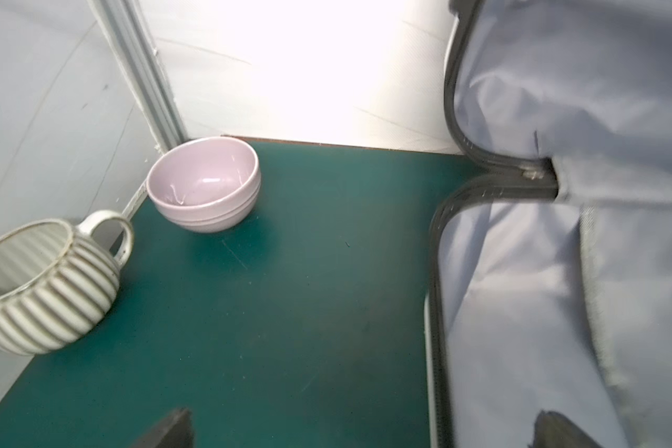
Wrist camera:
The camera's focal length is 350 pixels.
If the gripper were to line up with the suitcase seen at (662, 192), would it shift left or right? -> right
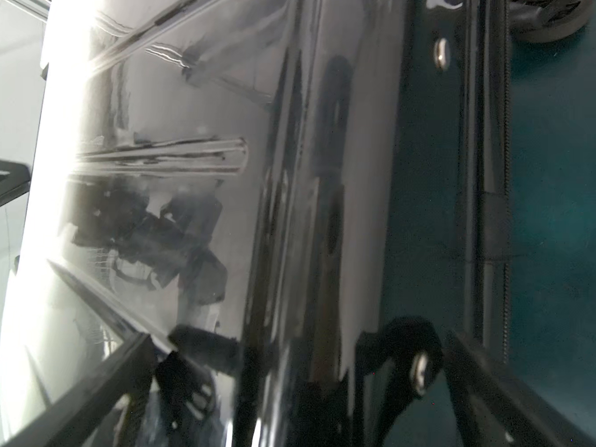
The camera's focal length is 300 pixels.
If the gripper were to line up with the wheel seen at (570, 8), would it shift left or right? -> right
